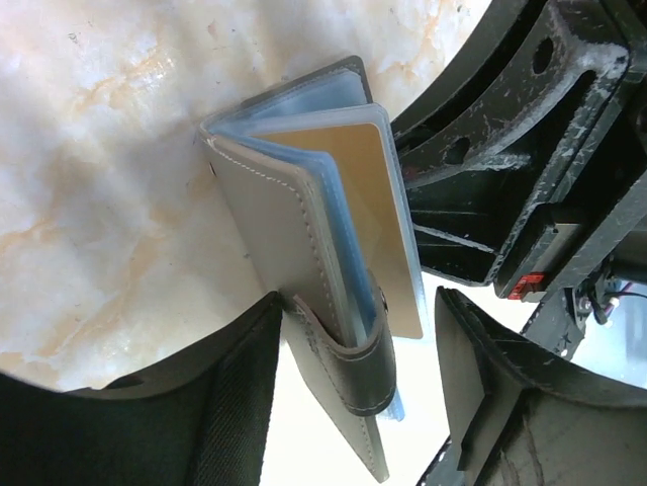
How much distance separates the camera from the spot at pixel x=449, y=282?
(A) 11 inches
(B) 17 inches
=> (A) 11 inches
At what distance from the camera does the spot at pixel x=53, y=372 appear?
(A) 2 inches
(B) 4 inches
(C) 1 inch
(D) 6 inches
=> (D) 6 inches
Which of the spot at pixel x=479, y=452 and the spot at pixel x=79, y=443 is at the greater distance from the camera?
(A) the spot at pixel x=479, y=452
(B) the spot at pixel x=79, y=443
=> (A) the spot at pixel x=479, y=452
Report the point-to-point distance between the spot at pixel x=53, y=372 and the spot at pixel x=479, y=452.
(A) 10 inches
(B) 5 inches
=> (B) 5 inches
